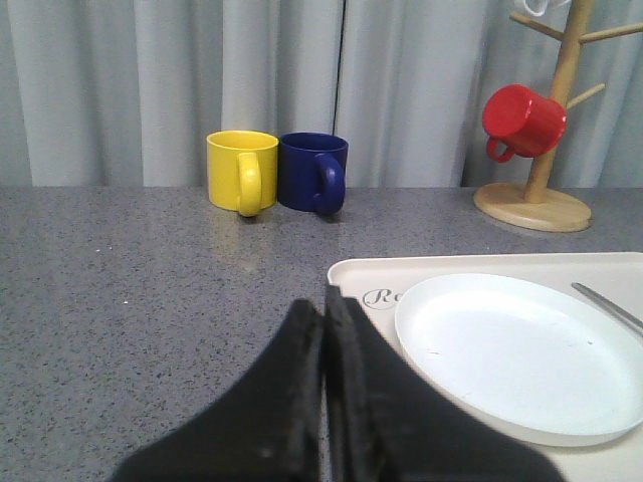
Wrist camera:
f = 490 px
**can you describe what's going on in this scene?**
a dark speckled surface has a yellow mug and a blue mug near the back, and a wooden mug stand with a red mug hanging on it to the right. in front of the stand is a light-colored tray with a round white plate on it. a dark, blurry gripper shape pokes in from the bottom.

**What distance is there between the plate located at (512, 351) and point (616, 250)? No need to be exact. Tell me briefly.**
approx 0.28 m

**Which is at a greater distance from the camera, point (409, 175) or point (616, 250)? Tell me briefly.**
Point (409, 175) sits farther back.

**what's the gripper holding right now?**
nothing that i can see

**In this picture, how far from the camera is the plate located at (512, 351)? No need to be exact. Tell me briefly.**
It's roughly 0.39 m from the lens.

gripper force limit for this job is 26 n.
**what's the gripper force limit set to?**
26 n

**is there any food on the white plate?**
no, the plate is empty.

